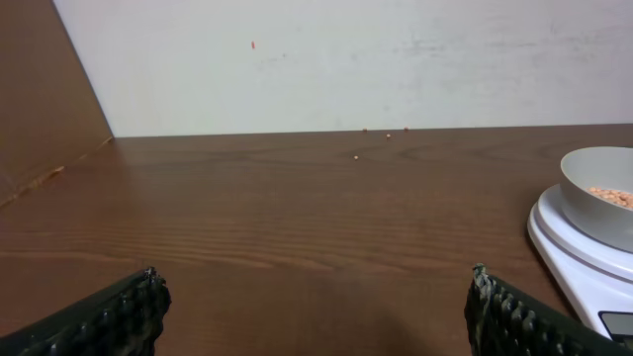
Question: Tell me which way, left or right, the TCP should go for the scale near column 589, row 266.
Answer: right

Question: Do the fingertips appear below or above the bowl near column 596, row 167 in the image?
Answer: below

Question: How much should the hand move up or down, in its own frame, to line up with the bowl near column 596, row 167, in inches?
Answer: down by 2.2 inches

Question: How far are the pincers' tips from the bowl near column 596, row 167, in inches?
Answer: approximately 14.0 inches

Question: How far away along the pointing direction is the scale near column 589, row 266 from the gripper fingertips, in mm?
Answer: approximately 134 millimeters

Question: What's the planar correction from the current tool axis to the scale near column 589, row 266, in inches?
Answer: right by 8.8 inches, down by 4.3 inches

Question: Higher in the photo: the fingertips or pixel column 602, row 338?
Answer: the fingertips

